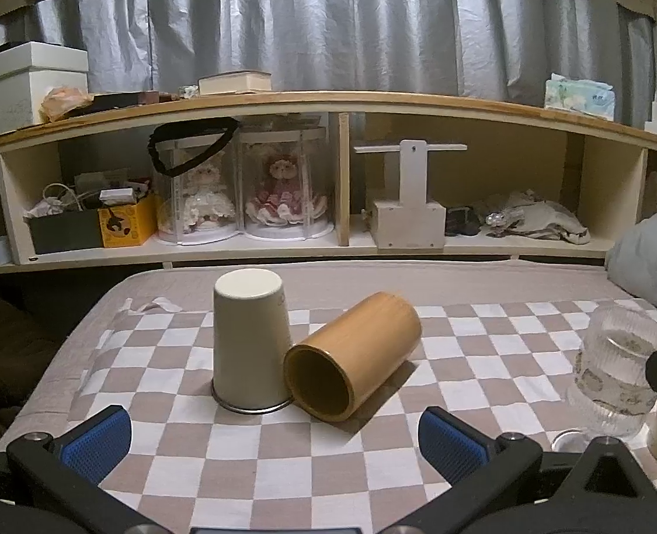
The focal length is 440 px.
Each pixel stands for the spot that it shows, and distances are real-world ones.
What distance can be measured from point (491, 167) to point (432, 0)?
1.500ft

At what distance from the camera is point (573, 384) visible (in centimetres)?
27.5

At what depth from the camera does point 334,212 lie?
89.8cm

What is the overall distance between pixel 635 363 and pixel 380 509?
19.9 cm

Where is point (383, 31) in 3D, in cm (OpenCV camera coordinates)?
(15.1, -58.8, 97.4)

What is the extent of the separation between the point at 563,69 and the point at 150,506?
135.0 cm

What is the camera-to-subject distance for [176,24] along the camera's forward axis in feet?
3.149

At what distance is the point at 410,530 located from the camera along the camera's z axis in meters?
0.061

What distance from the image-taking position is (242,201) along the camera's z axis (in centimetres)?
90.1

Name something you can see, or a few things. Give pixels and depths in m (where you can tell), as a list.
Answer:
- ribbed glass [618, 378]
- cream cup [251, 342]: 0.344 m
- bamboo-coloured cup [352, 357]: 0.334 m
- long shelf [275, 101]: 0.723 m
- checkered cloth [251, 471]: 0.297 m

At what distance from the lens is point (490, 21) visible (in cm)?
97.4

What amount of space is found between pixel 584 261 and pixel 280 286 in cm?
83.4

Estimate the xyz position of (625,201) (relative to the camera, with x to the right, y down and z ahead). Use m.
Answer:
(0.728, -0.176, 0.879)

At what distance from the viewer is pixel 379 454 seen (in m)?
0.315

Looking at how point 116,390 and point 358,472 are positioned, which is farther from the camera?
point 116,390

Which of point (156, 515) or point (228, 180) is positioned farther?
point (228, 180)

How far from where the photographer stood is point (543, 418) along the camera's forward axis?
0.345 m
